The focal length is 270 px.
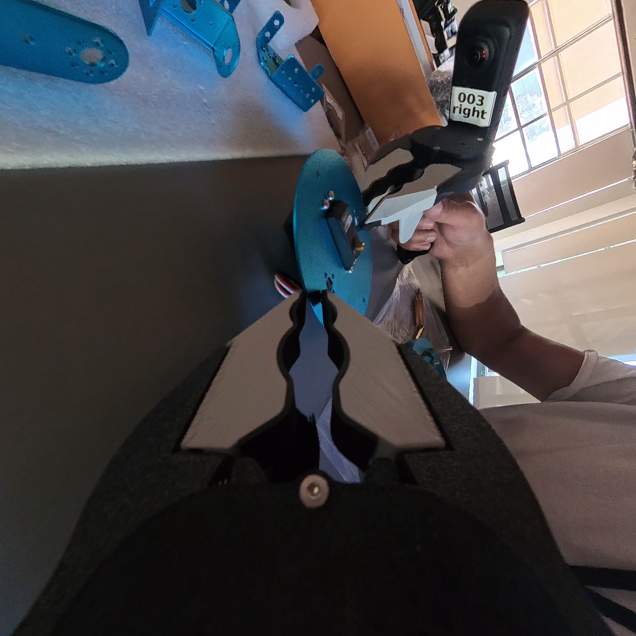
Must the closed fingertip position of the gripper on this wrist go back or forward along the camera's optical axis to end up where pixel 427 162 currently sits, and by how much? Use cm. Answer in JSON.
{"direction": "forward", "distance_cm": 10.1}

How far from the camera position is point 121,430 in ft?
0.310

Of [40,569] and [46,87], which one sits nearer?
[40,569]

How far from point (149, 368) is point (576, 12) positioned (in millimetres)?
6969

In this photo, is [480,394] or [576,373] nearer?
[576,373]

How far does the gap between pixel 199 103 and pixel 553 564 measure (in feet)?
0.730

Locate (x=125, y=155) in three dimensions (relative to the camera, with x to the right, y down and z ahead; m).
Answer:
(-0.082, -0.069, 0.114)

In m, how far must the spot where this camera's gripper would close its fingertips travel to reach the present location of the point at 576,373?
0.479

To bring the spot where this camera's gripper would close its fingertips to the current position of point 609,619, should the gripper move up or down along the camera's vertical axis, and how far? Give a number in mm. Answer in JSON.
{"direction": "down", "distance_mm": 282}

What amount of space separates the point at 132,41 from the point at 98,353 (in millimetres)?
149

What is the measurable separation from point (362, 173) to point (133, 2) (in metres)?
0.235

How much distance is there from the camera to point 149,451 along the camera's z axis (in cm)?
6.2

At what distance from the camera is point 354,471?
0.619 ft

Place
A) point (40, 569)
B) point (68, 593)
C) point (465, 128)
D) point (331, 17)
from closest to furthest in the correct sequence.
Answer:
point (68, 593)
point (40, 569)
point (465, 128)
point (331, 17)

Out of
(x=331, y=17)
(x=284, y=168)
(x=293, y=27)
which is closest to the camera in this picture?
(x=284, y=168)

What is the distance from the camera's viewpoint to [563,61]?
4125 millimetres

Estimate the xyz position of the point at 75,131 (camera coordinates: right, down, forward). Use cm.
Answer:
(-9.2, -7.1, 10.1)

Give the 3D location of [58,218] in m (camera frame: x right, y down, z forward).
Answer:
(-0.092, -0.035, 0.094)

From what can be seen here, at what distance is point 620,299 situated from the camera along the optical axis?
2.713 metres

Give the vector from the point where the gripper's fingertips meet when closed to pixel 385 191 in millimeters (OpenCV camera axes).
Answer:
(59, -96, 81)

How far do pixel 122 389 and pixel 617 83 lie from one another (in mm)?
6929

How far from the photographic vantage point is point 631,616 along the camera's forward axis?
22.9cm

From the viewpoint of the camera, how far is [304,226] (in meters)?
0.146

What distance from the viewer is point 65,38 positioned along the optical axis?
0.295ft

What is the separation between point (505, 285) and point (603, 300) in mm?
1232

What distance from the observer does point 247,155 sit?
173 millimetres

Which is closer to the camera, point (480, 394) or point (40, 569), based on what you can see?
point (40, 569)
